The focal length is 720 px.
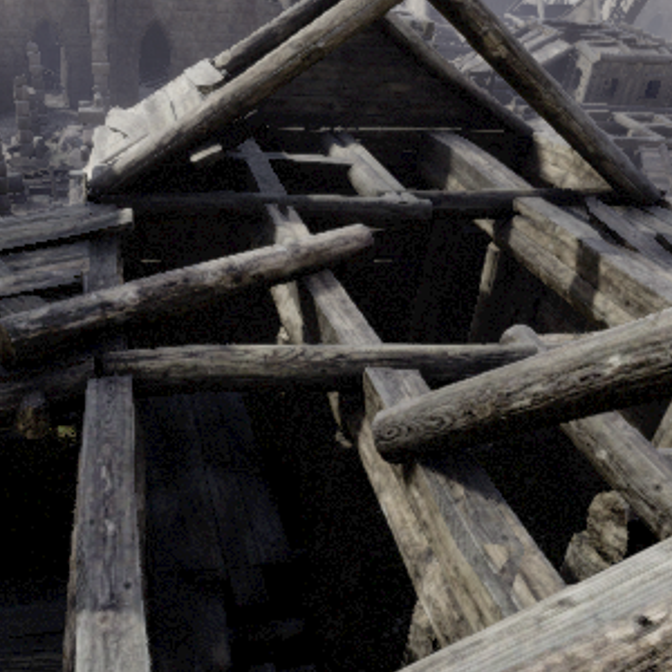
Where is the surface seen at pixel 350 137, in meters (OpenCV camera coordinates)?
(0.16, -3.64, 14.72)

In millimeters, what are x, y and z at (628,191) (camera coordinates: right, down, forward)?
(4427, -2092, 12403)

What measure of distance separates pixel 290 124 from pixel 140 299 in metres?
9.41

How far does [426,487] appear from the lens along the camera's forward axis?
17.0 feet

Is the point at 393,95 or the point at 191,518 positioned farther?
the point at 393,95

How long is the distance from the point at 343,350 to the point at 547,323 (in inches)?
395

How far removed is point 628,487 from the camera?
5.70m

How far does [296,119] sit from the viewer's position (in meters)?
15.2

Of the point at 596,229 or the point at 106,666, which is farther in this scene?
the point at 596,229

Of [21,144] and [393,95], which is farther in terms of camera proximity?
[21,144]

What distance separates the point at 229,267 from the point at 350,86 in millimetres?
8904

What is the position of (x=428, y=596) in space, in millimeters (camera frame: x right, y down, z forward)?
(638, 1837, 4896)

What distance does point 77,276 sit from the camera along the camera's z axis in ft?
24.4

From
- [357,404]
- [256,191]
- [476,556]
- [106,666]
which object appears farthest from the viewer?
[256,191]

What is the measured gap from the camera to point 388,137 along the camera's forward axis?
15.8 meters

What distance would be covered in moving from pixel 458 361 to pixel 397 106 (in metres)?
9.88

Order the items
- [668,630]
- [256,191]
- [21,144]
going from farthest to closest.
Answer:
[21,144]
[256,191]
[668,630]

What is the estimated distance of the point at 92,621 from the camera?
3.73 m

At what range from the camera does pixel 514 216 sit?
1228 cm

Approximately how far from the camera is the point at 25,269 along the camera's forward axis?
26.3 ft

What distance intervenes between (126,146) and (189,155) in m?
2.31

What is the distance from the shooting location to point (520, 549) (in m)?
4.66

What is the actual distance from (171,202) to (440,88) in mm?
7586
